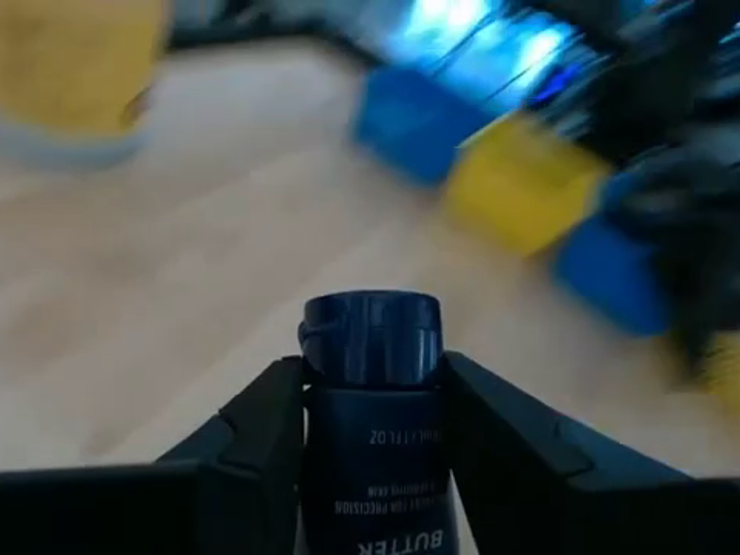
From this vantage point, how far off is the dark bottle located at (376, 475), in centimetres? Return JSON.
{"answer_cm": 9}
